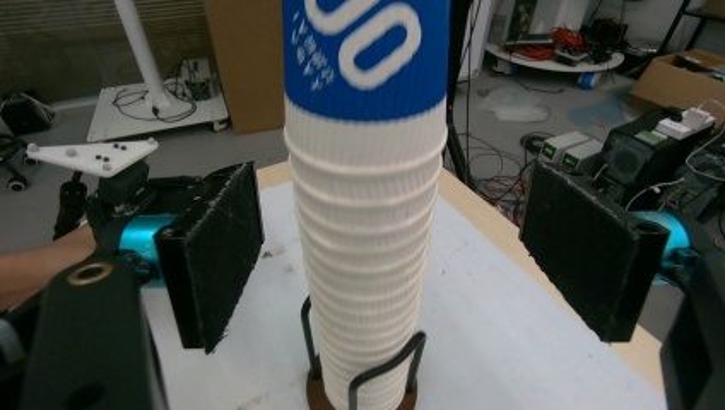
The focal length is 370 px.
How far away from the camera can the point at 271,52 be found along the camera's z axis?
181.9 centimetres

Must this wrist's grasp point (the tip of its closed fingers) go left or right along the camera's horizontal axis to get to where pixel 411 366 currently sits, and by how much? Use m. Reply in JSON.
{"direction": "right", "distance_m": 0.034}

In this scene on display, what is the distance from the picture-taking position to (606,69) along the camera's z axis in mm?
2484

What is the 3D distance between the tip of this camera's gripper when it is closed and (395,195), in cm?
4.8

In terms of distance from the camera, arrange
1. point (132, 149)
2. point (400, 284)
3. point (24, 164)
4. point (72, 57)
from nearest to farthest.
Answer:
point (400, 284) < point (132, 149) < point (24, 164) < point (72, 57)

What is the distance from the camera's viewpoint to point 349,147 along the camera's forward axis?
0.144 m

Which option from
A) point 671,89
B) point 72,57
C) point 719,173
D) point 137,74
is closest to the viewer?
point 719,173

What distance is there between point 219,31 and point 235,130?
50.7cm

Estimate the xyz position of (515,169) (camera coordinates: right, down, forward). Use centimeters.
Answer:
(73.8, -16.5, 178.7)

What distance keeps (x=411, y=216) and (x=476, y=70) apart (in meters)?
2.761

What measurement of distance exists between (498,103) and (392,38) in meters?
2.451

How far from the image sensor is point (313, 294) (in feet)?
0.768

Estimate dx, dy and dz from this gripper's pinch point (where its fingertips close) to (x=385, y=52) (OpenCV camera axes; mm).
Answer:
(-1, -58, 12)

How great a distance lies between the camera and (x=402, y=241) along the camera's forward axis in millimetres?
181

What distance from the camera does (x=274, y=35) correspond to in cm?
177.5

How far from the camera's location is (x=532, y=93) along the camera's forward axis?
2469 millimetres

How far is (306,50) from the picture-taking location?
0.130 meters

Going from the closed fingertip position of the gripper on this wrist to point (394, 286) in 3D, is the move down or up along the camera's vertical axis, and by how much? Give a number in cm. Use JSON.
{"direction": "down", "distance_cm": 3.8}

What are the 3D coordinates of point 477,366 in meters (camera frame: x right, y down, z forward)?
(0.119, 0.167, 0.380)

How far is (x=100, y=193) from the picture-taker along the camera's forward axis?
325mm

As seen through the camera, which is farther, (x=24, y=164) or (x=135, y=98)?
(x=135, y=98)

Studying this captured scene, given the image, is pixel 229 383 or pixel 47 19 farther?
pixel 47 19

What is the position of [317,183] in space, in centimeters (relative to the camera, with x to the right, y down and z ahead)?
(-1.9, -0.9, 16.0)

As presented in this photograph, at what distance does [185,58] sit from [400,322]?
8.640ft

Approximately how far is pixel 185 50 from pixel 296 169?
263.0 cm

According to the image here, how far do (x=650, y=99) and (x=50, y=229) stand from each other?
9.895 feet
